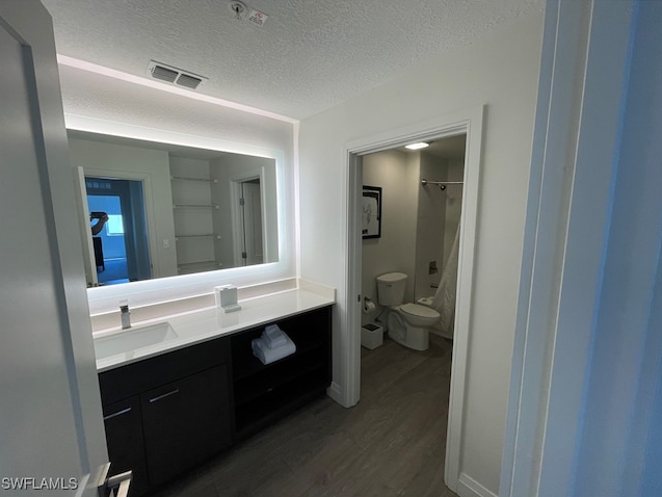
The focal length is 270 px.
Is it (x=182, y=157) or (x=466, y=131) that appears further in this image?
(x=182, y=157)

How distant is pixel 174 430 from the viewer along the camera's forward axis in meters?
1.48

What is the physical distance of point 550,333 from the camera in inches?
15.8

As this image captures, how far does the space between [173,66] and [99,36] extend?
316mm

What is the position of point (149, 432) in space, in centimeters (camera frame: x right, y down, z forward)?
(-96, 97, 140)

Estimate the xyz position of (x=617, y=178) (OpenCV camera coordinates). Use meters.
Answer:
(0.36, -0.09, 0.33)

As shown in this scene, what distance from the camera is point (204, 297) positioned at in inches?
79.7

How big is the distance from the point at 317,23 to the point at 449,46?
67 cm

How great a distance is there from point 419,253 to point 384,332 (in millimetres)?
1166

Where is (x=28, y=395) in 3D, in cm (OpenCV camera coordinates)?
(-50, 25, 44)

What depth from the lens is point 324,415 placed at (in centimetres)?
210

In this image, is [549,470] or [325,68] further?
[325,68]

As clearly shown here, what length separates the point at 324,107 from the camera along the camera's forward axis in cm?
205

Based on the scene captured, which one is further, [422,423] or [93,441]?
[422,423]

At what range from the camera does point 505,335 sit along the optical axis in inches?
51.0

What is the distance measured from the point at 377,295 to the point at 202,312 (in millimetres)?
2067

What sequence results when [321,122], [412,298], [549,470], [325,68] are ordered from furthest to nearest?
[412,298] > [321,122] > [325,68] > [549,470]

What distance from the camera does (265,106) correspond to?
79.5 inches

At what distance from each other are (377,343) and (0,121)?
3.27 meters

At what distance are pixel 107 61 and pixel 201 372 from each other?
1.78m

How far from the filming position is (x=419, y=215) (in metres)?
3.54

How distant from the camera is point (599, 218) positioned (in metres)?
0.35

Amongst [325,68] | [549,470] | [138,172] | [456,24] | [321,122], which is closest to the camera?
[549,470]
